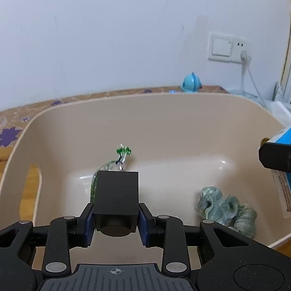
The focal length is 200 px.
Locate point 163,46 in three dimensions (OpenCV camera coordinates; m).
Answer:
(0.056, -0.272, 0.519)

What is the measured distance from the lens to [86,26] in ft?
1.418

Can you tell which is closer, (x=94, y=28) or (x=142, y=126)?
(x=142, y=126)

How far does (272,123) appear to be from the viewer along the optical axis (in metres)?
0.232

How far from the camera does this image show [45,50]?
1.429ft

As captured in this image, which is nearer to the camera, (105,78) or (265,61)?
(105,78)

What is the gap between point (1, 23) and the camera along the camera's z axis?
0.345m

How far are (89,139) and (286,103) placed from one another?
69.7cm

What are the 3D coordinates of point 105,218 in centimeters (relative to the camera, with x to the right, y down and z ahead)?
(-2.5, 4.8, 12.7)

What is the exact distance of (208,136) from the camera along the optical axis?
305 mm

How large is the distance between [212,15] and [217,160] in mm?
443

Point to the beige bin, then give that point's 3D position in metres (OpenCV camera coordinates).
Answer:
[172, 103], at (0.035, -0.055, 0.262)

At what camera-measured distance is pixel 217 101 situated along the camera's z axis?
0.894 ft

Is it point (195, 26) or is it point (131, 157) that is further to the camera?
point (195, 26)

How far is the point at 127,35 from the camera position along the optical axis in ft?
1.562

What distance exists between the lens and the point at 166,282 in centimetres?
5.3

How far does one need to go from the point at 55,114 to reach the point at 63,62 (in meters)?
0.321

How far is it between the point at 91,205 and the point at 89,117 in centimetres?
14.0
